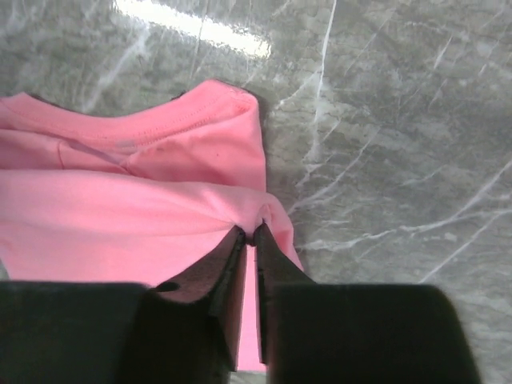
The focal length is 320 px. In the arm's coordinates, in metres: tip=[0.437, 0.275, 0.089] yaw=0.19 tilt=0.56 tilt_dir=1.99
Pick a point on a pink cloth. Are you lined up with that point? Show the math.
Pink cloth: at (110, 199)
Where the gripper would land: (270, 184)
Gap right in the picture: about -0.106 m
Gap up in the picture: about -0.008 m
Picture right, in the arm's axes = (cos(yaw), sin(yaw)) = (cos(0.19), sin(0.19)) = (0.982, 0.189)
Picture up, in the arm's axes = (-sin(yaw), cos(yaw)) = (-0.189, 0.982)
Move = gap right * picture right + gap up * picture up = -0.106 * (0.982, 0.189) + (-0.008) * (-0.189, 0.982) = (-0.103, -0.028) m
New position = tip + move = (0.437, 0.275) + (-0.103, -0.028) = (0.334, 0.247) m
Distance to move = sqrt((-0.103)^2 + (-0.028)^2) = 0.107 m
Lined up (within 0.02 m)? 0.107 >= 0.02, so no
